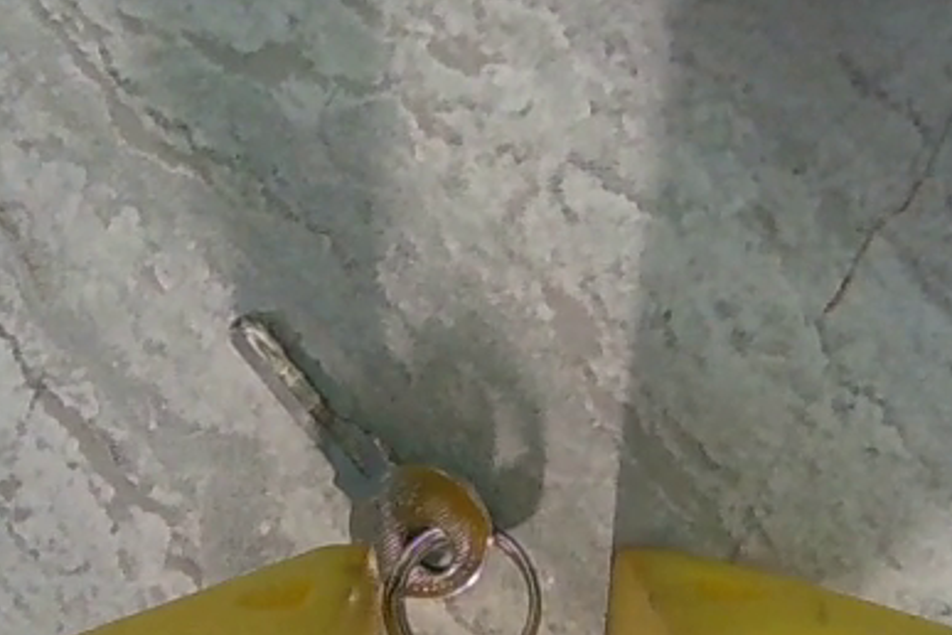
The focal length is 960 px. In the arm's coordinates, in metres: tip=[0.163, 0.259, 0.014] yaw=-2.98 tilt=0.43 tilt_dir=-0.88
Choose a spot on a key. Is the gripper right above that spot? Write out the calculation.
Key: at (350, 441)
Where the gripper would land: (509, 579)
Error right in the image: about -0.016 m
Error up in the image: about 0.013 m
Image right, in the arm's axes = (cos(yaw), sin(yaw)) = (cos(-2.98), sin(-2.98)) = (-0.987, -0.161)
Image up, in the arm's axes = (-sin(yaw), cos(yaw)) = (0.161, -0.987)
Move = error right * image right + error up * image up = -0.016 * (-0.987, -0.161) + 0.013 * (0.161, -0.987) = (0.018, -0.010) m
New position = tip + move = (0.163, 0.259) + (0.018, -0.010) = (0.181, 0.249) m
Length of the move = sqrt(0.018^2 + (-0.010)^2) = 0.021 m
Lined up (within 0.02 m)? 0.021 >= 0.02, so no
